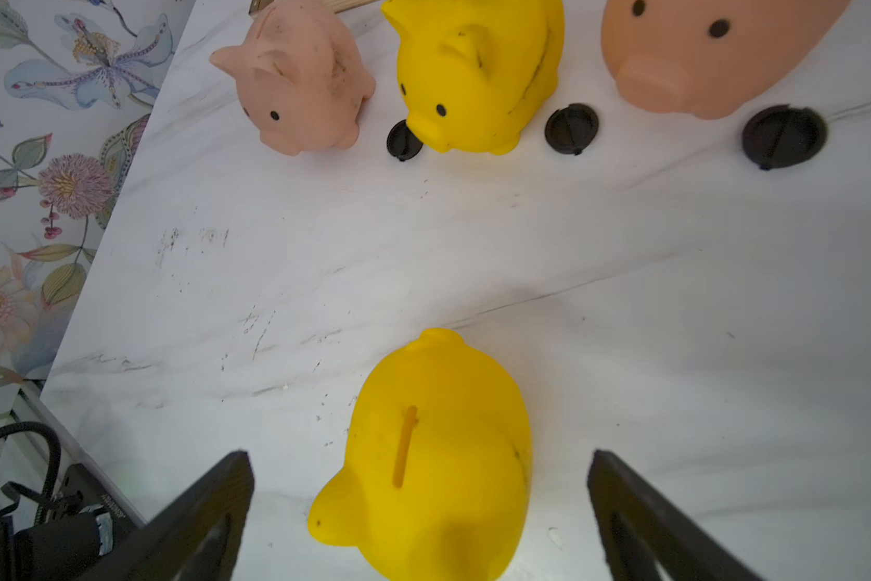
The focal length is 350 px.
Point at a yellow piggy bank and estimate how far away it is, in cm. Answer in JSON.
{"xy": [482, 30], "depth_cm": 18.7}
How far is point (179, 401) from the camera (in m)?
0.37
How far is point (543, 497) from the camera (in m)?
0.21
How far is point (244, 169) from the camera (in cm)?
41.0
